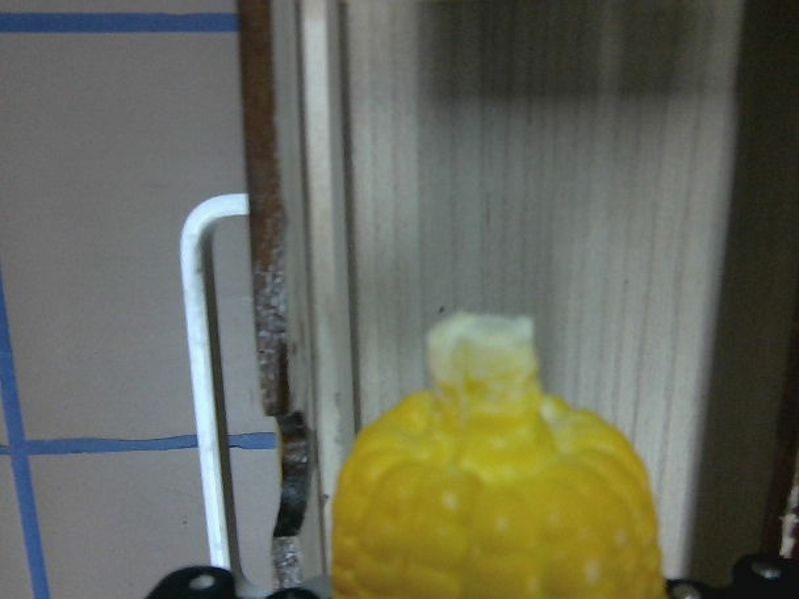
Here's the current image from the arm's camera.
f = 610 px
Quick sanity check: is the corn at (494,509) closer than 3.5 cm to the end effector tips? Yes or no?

No.

